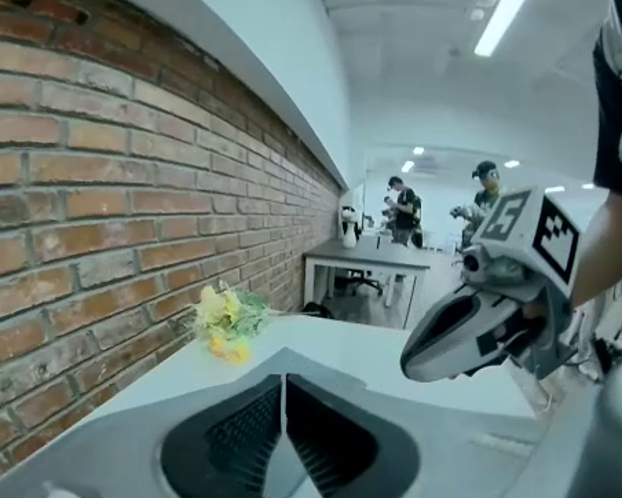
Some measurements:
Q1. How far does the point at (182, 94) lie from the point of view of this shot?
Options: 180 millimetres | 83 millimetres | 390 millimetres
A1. 390 millimetres

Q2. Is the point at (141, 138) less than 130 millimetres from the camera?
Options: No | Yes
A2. No

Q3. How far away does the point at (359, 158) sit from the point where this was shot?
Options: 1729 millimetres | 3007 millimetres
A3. 3007 millimetres

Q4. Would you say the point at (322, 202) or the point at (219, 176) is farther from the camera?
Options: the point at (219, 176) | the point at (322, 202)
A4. the point at (322, 202)

